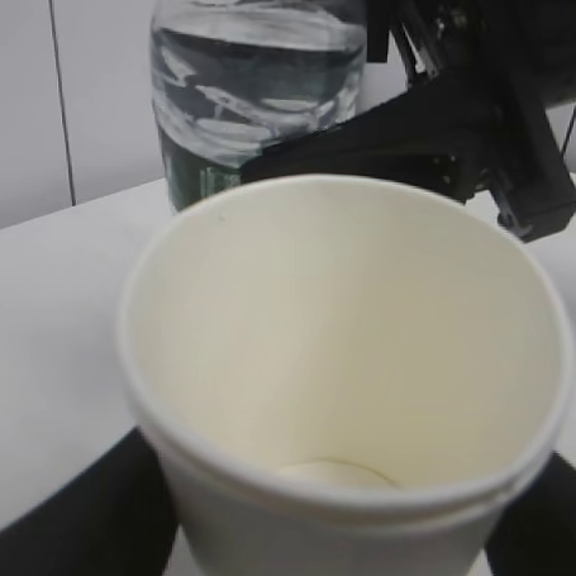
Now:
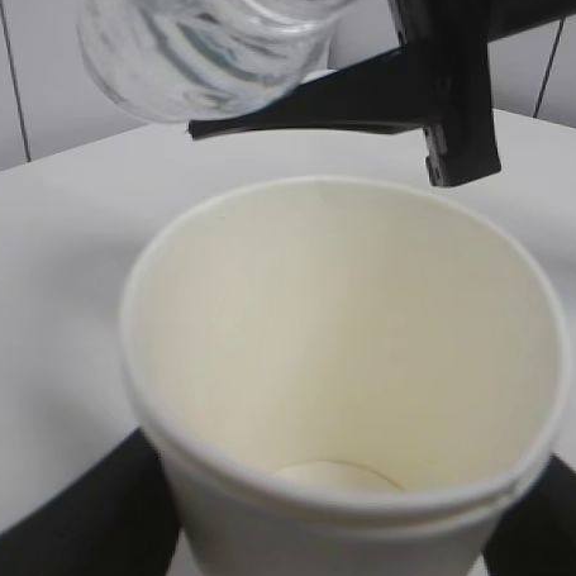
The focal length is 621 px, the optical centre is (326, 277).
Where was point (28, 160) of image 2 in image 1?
[73, 204]
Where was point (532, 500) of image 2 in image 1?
on the gripper
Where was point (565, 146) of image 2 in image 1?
out of view
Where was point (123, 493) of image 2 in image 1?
on the gripper
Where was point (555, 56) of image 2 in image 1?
out of view
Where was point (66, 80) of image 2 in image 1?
[112, 129]
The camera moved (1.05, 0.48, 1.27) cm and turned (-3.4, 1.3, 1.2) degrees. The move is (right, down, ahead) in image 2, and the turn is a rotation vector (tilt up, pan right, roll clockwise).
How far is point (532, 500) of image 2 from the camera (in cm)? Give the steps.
In image 1: it moves with the camera, so can't triangulate
Depth by eye ≈ 9.2 cm
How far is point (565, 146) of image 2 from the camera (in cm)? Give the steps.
In image 1: out of view, so can't triangulate
Depth by eye ≈ 55.8 cm
